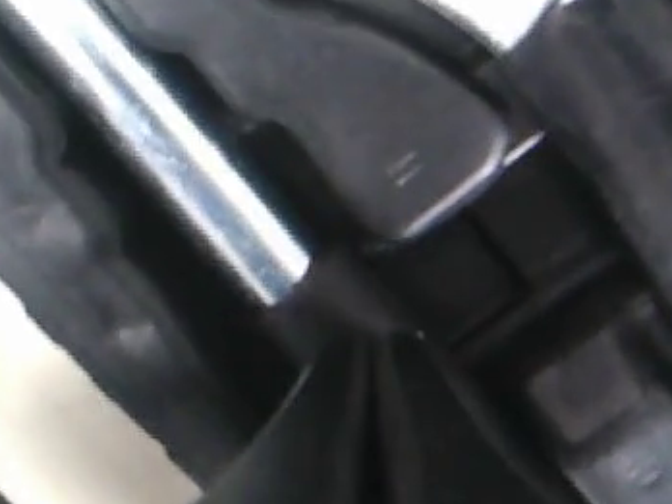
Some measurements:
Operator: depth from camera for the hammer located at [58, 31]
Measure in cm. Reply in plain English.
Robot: That's 9.7 centimeters.
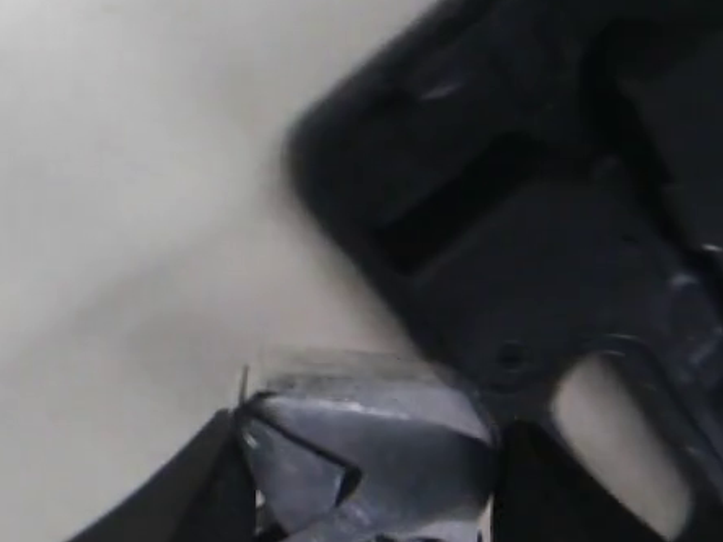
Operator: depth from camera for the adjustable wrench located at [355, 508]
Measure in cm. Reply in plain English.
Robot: That's 11.3 centimeters.
